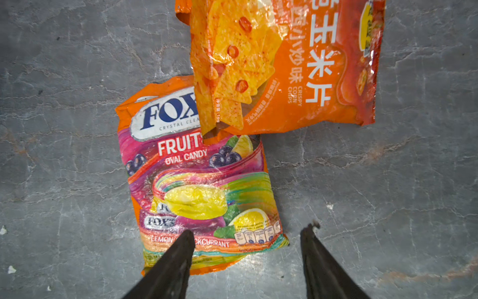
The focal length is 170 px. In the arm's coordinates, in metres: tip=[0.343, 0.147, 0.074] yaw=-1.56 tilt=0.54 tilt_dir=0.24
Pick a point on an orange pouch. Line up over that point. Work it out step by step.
Orange pouch: at (284, 58)
Going straight down, the gripper lands at: (249, 215)
Error right in the image: about 0.026 m
Error up in the image: about 0.104 m
Image right, in the arm's axes = (cos(yaw), sin(yaw)) = (cos(-1.56), sin(-1.56)) = (0.011, -1.000)
Image up, in the arm's axes = (-sin(yaw), cos(yaw)) = (1.000, 0.011)
Move = error right * image right + error up * image up = 0.026 * (0.011, -1.000) + 0.104 * (1.000, 0.011) = (0.104, -0.025) m
Target = tip + move = (0.343, 0.147) + (0.104, -0.025) = (0.447, 0.122) m
Distance to move = sqrt(0.104^2 + (-0.025)^2) = 0.107 m
Lined up before moving (within 0.02 m)? 0.107 >= 0.02, so no
